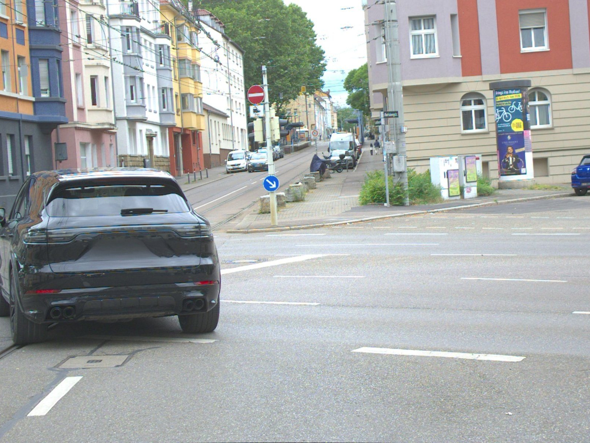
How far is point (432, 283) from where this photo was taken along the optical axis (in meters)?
16.7

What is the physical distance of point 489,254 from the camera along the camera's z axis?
2135 centimetres

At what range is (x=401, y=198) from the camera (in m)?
39.9

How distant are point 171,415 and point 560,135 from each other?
46.9 meters

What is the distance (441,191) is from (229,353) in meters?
31.0

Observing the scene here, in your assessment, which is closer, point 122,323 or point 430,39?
point 122,323

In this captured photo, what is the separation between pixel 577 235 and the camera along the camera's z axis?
85.3 ft

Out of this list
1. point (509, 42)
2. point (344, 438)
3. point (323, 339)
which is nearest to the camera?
point (344, 438)

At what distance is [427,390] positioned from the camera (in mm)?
9275

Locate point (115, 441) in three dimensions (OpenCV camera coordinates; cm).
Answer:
(-109, 133, 766)

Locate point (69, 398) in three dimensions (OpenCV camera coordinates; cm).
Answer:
(-160, 125, 896)

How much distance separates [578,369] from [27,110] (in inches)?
1869

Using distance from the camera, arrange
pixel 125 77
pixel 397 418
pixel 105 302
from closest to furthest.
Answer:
pixel 397 418
pixel 105 302
pixel 125 77

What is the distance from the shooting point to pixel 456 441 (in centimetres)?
762

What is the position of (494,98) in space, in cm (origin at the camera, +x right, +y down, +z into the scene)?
(851, -519, 5399)

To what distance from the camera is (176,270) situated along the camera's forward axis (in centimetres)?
1109

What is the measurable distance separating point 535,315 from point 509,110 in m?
37.0

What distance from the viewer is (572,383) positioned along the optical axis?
946 cm

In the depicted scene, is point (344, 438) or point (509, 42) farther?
point (509, 42)

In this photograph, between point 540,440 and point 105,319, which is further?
point 105,319

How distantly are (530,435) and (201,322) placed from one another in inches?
199

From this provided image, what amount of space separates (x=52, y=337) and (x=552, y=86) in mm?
44772

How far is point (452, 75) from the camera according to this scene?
53082 millimetres
